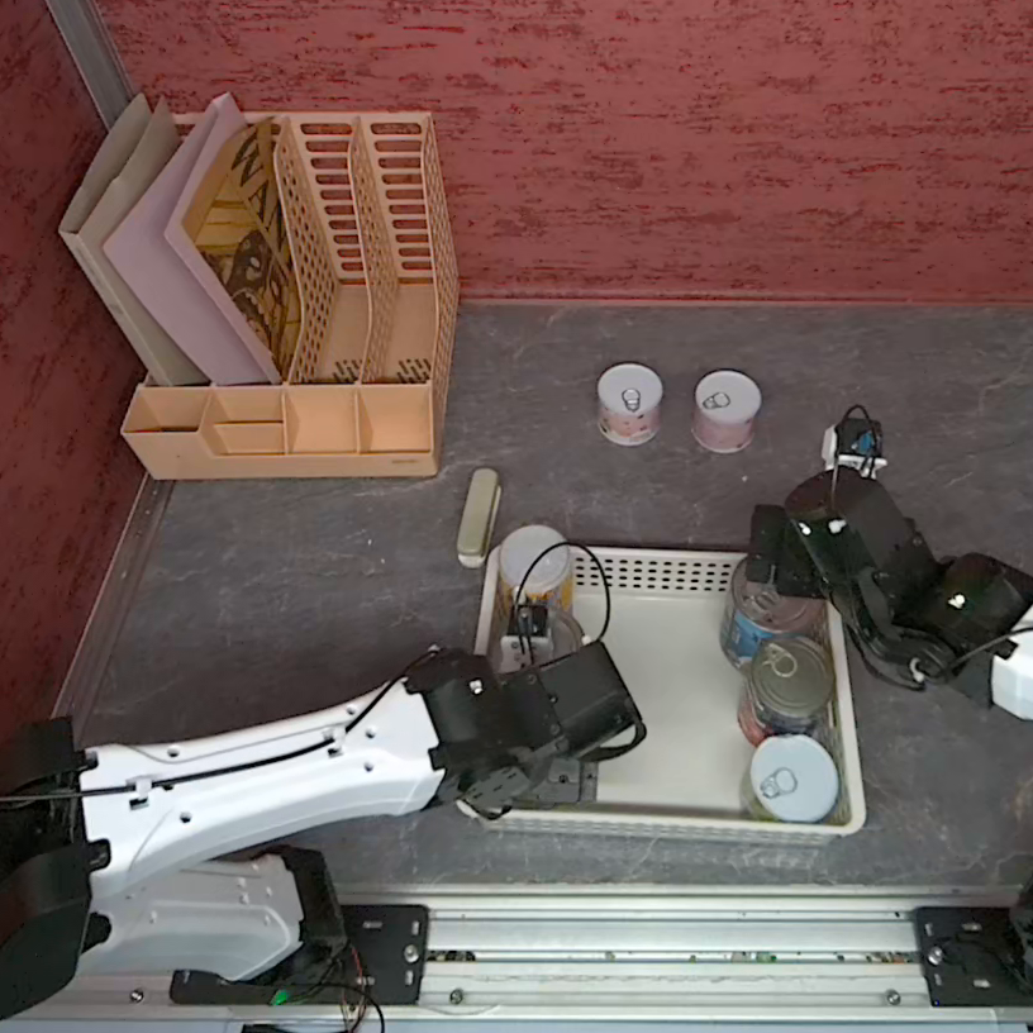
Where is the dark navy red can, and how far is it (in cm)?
(791, 689), 80.1 cm
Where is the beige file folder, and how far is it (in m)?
(157, 356), 0.991 m
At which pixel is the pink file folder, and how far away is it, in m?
(151, 238), 0.903 m
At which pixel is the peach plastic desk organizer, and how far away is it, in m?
(282, 291), 1.080 m
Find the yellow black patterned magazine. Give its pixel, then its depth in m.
(242, 219), 1.015 m
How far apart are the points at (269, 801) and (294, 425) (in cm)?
63.1
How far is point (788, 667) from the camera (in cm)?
80.4
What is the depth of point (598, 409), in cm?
107.9
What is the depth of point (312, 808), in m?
0.487
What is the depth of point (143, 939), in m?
0.513
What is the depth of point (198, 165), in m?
0.940
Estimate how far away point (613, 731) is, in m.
0.626
